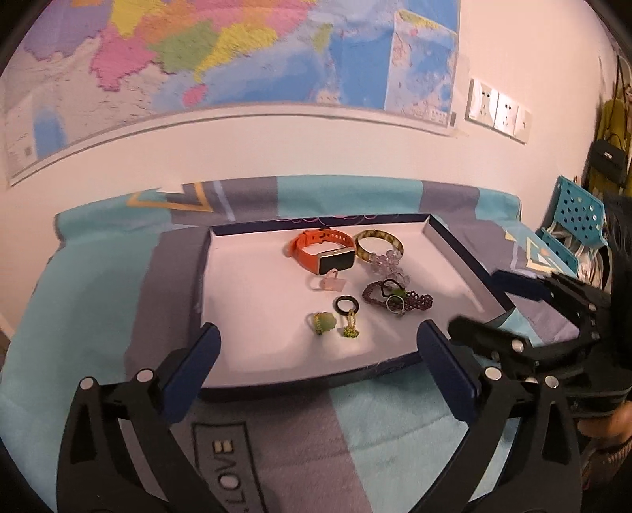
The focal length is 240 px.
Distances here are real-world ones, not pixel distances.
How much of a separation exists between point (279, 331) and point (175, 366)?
12.8cm

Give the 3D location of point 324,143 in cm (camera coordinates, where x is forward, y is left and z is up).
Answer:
(33.4, -1.0, 16.5)

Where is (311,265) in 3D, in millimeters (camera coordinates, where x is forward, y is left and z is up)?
(248, 7, -11)

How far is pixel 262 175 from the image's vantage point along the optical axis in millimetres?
341

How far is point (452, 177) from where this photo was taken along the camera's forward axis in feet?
1.369

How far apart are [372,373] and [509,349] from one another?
0.317 ft

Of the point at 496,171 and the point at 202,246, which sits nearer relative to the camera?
the point at 202,246

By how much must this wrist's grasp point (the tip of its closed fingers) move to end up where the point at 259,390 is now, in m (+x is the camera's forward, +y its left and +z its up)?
(0.003, 0.037, -0.051)

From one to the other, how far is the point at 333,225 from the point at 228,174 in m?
0.174

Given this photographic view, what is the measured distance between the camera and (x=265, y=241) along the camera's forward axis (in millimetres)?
278

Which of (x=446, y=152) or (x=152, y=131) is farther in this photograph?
(x=446, y=152)

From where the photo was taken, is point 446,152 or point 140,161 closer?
point 140,161

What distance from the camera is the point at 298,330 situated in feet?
0.645

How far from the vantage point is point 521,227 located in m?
0.410

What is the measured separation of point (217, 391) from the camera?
0.124m

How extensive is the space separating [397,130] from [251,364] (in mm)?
380

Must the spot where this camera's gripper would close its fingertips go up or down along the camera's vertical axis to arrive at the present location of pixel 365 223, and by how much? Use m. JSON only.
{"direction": "up", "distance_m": 0.074}

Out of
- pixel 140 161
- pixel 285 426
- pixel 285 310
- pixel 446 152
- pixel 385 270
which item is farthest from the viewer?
pixel 446 152

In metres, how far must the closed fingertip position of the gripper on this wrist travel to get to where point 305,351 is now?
0.067

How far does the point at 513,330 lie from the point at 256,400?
0.271 meters

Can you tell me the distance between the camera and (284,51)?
236 millimetres

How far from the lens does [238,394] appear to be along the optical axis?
0.436 ft

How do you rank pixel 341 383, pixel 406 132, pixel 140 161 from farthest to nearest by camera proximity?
pixel 406 132 → pixel 140 161 → pixel 341 383

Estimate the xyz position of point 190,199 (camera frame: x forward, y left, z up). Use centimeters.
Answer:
(31.4, 18.7, 8.0)

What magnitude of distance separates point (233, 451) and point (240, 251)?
0.679 ft

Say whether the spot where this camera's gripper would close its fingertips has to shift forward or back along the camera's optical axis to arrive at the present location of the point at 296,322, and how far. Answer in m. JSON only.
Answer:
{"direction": "forward", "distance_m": 0.072}

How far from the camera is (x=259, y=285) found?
232 millimetres
